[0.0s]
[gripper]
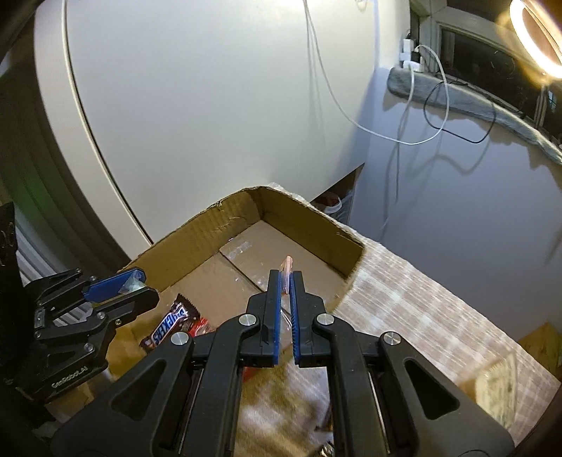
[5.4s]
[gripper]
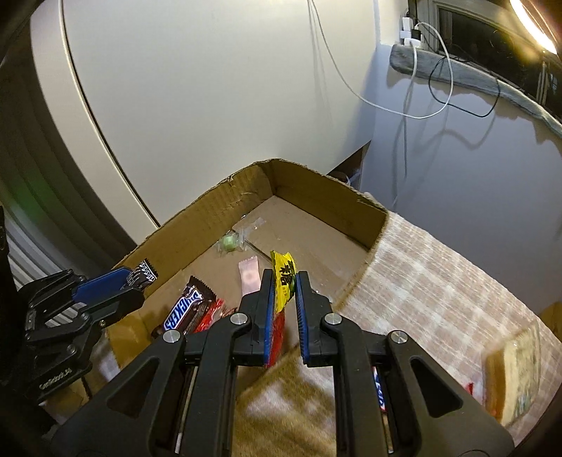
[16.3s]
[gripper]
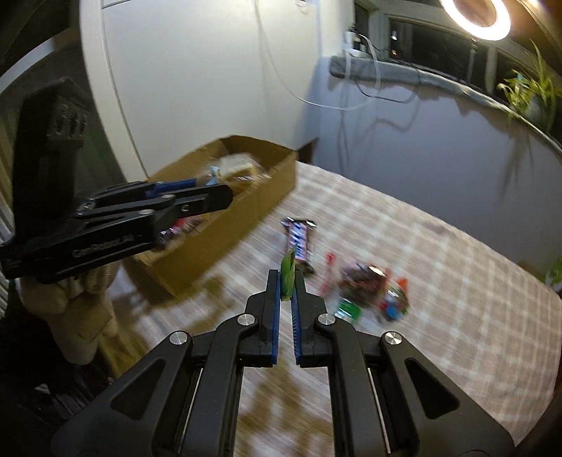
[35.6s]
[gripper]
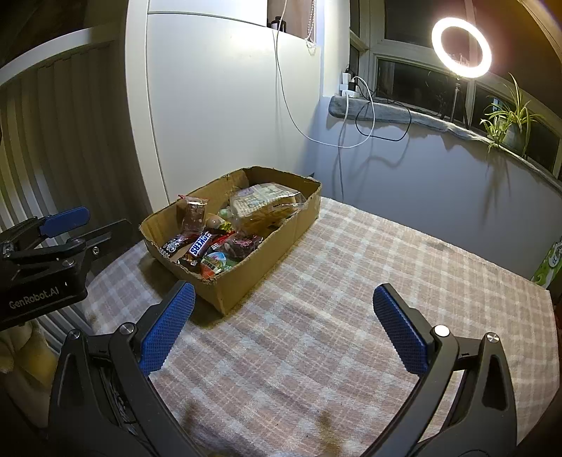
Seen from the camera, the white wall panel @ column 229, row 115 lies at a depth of 41.4 cm.
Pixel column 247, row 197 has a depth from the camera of 33.2 cm.
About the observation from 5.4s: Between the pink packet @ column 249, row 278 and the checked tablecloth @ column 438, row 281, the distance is 20.4 cm.
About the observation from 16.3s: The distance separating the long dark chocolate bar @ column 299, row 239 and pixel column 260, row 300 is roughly 15.4 cm.
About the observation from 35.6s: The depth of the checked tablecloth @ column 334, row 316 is 22.2 cm.
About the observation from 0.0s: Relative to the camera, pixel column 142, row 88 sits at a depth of 16.8 cm.
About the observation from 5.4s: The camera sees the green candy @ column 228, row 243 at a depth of 23.8 cm.
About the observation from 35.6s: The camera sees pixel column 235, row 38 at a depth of 32.3 cm.
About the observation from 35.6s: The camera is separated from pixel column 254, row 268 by 23.1 cm.
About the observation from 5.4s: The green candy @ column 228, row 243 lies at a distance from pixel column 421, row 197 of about 62.3 cm.
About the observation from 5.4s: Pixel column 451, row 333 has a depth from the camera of 14.3 cm.
